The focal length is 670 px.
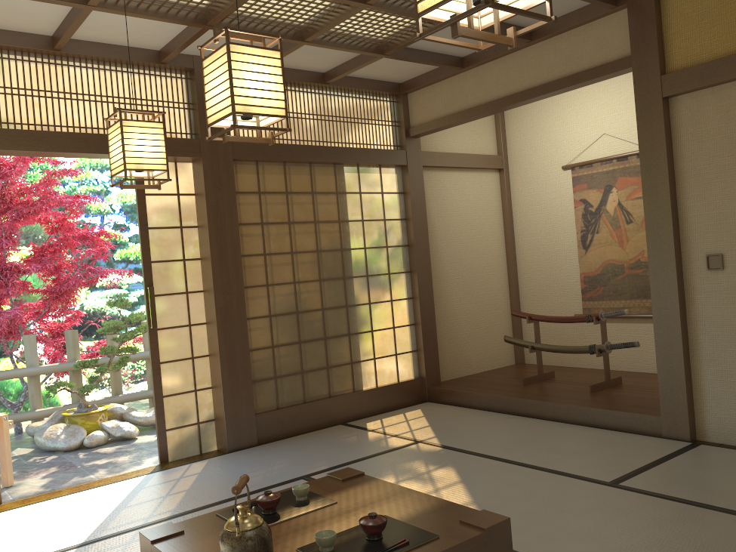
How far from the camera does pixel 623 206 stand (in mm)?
6094

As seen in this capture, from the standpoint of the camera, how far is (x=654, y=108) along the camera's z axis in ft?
14.2

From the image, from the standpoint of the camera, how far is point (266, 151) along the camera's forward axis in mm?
5359

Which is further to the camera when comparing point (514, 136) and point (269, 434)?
point (514, 136)

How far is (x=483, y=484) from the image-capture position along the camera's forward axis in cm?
383

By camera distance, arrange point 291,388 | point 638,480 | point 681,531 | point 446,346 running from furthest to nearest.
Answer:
point 446,346 > point 291,388 > point 638,480 > point 681,531

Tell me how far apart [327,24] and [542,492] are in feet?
10.4

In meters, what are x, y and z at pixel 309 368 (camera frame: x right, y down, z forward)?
(-0.49, 0.78, 5.62)

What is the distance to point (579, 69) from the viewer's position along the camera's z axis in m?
4.83

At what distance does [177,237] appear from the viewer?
200 inches

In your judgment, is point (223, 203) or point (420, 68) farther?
point (420, 68)

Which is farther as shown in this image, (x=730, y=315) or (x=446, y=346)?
(x=446, y=346)

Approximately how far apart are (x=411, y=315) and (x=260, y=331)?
160cm

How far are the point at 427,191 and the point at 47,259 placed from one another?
4.20 metres

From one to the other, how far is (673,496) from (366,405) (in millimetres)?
2962

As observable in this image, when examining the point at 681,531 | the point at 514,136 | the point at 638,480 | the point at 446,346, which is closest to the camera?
the point at 681,531

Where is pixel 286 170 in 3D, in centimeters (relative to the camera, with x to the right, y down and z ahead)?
(-68, -88, 557)

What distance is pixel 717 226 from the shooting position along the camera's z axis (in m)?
4.14

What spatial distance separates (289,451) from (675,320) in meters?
2.82

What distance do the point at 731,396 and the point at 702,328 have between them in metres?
0.45

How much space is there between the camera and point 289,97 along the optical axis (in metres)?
5.62

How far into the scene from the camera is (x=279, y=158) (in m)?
5.43

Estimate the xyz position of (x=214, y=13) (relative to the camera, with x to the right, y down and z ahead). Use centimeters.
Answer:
(-95, -161, 413)
